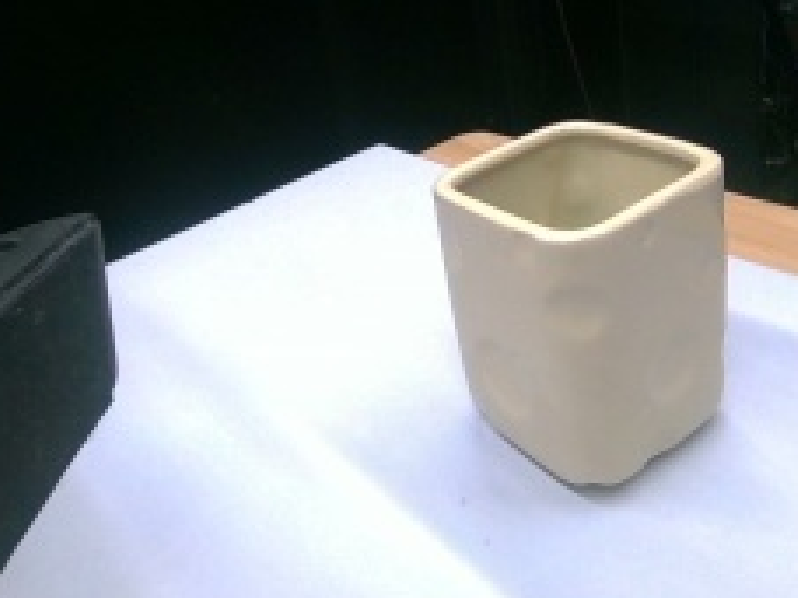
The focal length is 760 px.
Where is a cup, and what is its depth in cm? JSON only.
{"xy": [586, 295], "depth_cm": 23.3}
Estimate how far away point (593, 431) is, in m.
0.255
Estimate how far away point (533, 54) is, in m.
1.512
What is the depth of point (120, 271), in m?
0.506
